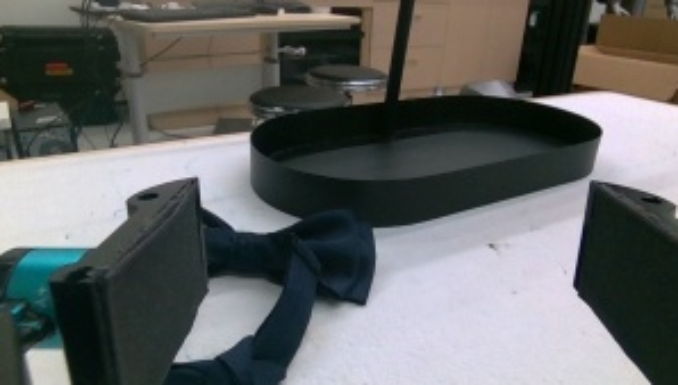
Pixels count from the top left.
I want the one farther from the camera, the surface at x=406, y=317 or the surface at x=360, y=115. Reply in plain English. The surface at x=360, y=115, I'd say.
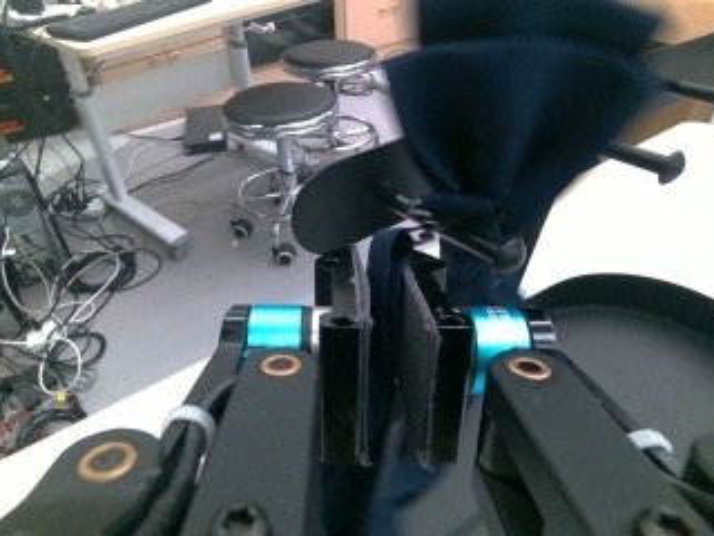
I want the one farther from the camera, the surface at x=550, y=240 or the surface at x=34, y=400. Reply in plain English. The surface at x=34, y=400, I'd say.
